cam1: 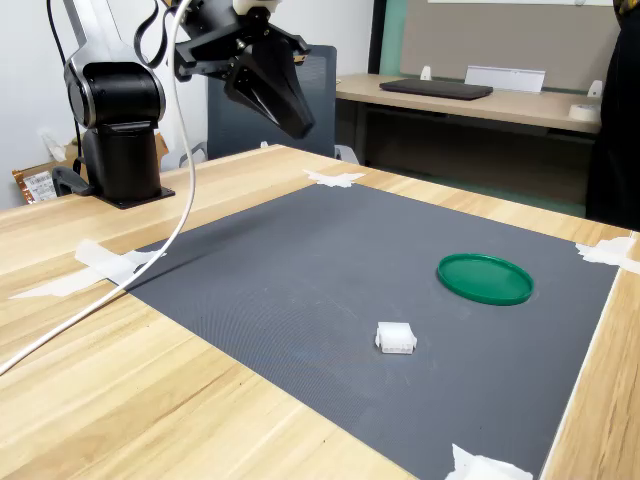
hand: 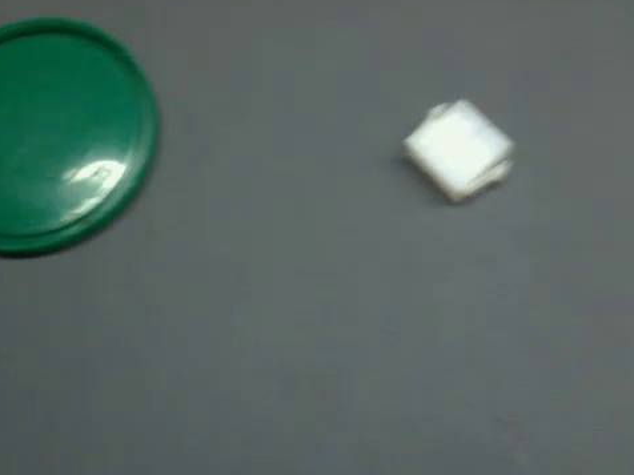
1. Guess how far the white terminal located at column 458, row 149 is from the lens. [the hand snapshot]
about 0.262 m
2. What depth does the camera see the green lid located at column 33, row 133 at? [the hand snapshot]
about 0.289 m
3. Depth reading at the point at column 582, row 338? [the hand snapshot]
about 0.249 m
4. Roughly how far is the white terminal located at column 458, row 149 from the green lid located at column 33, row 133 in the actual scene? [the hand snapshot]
about 0.149 m
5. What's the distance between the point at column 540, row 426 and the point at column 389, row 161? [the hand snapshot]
about 0.098 m
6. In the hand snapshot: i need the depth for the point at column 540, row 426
about 0.241 m
